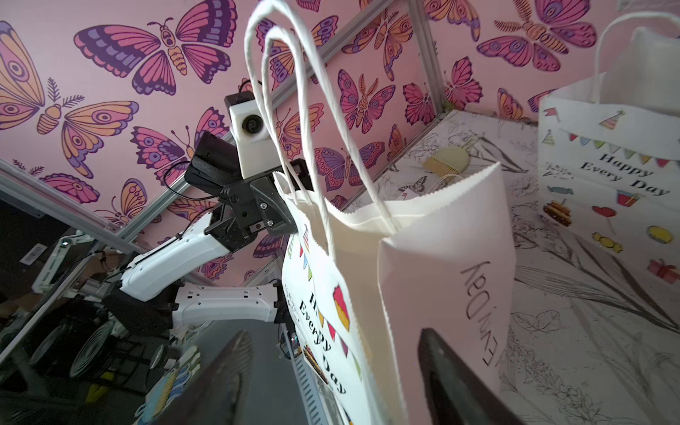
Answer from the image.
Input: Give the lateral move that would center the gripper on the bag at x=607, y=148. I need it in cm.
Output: Right by 35.0 cm
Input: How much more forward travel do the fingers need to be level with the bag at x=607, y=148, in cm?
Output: About 24.7 cm
